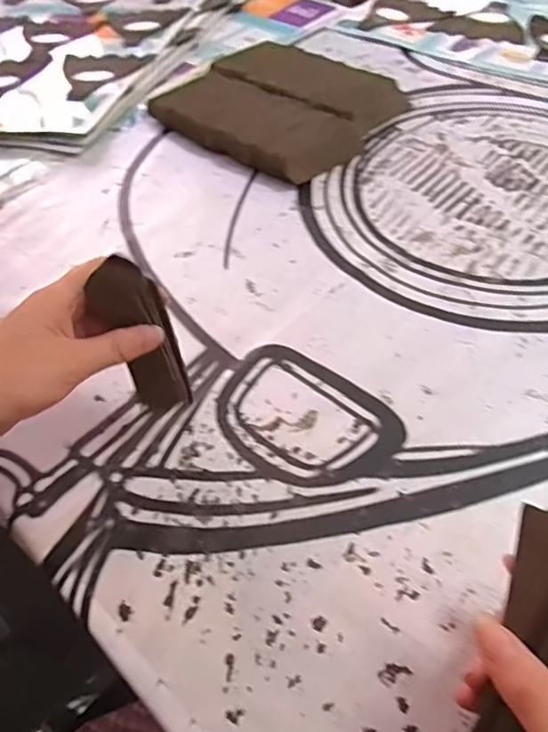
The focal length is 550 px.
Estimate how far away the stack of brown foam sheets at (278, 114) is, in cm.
64.5
